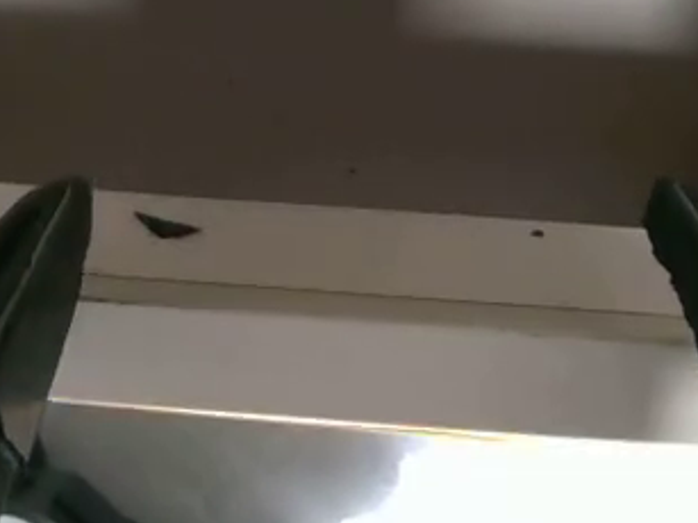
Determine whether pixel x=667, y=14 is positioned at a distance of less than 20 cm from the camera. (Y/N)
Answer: N.
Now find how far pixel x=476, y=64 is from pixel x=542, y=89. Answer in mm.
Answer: Around 30 mm.
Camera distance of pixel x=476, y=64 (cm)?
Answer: Around 30.8 cm.
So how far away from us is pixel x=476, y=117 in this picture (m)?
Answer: Around 0.309 m.
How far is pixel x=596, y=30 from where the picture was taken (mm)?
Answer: Around 309 mm.
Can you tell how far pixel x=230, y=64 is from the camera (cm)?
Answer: Around 30.0 cm.
